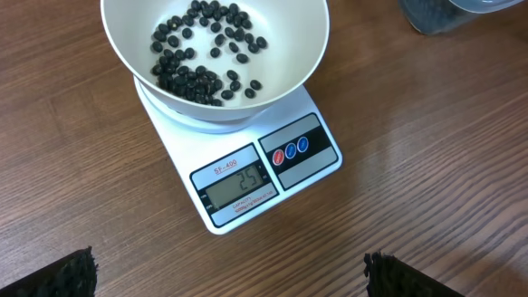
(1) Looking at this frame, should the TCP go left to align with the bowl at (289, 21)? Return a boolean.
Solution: False
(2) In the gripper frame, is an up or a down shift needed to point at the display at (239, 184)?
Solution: Down.
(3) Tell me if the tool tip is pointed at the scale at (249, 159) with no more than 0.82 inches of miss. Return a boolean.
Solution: False
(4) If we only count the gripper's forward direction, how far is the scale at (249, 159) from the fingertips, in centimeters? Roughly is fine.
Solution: Around 18 centimeters.
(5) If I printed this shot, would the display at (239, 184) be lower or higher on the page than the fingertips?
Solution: Higher.
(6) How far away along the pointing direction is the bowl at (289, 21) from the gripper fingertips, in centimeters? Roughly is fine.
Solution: Around 23 centimeters.
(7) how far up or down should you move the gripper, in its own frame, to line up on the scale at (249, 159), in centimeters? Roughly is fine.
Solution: Down 5 centimeters.
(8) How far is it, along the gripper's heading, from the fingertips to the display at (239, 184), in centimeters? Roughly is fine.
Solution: Around 16 centimeters.
